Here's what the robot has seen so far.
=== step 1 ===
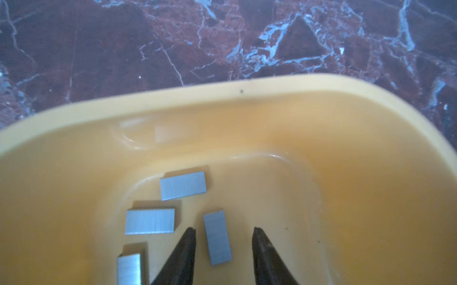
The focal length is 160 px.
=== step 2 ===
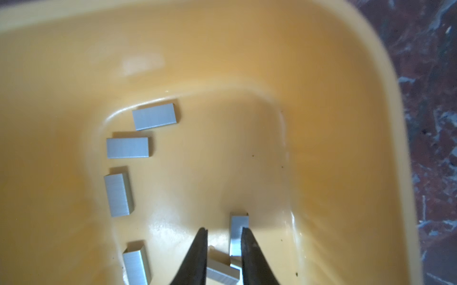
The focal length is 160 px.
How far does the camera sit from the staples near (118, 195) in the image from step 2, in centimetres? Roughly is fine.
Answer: 11
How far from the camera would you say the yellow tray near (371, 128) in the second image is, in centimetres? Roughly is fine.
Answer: 6
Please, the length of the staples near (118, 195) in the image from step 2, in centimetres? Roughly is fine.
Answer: 3
